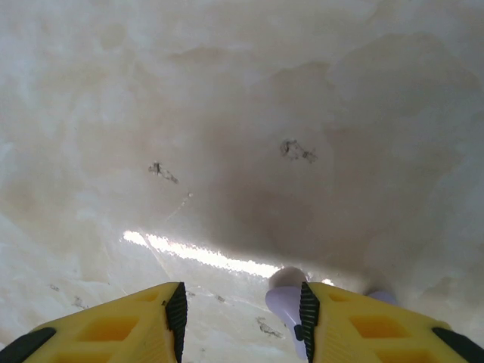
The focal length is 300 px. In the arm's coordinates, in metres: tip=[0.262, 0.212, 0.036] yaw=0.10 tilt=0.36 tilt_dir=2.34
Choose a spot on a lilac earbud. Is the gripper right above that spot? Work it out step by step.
Lilac earbud: pixel (283, 305)
Going straight down, the gripper lands at: (259, 261)
Error right in the image ≈ 0.012 m
Error up in the image ≈ -0.012 m
Image right, in the arm's axes = (cos(yaw), sin(yaw)) = (cos(0.10), sin(0.10)) = (0.995, 0.100)
Image up, in the arm's axes = (-sin(yaw), cos(yaw)) = (-0.100, 0.995)
Move = error right × image right + error up × image up = 0.012 × (0.995, 0.100) + (-0.012) × (-0.100, 0.995) = (0.013, -0.011) m
New position = tip + move = (0.262, 0.212) + (0.013, -0.011) = (0.275, 0.201) m
Distance to move = √(0.013² + (-0.011)²) = 0.017 m
Lined up (within 0.02 m)? 0.017 < 0.02, so yes
